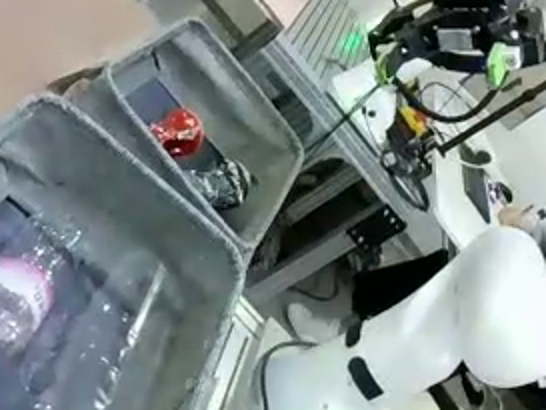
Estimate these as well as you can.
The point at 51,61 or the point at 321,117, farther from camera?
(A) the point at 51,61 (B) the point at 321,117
(B)
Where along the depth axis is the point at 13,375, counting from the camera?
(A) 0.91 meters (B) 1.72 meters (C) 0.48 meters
(C)
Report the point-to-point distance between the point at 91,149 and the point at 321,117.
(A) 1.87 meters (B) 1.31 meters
(B)
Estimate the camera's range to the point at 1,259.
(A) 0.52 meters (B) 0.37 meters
(A)
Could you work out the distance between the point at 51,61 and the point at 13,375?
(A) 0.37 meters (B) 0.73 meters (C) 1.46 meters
(A)
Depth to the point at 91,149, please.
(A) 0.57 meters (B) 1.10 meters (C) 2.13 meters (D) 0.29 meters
(A)
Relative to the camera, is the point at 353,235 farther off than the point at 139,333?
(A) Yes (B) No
(A)
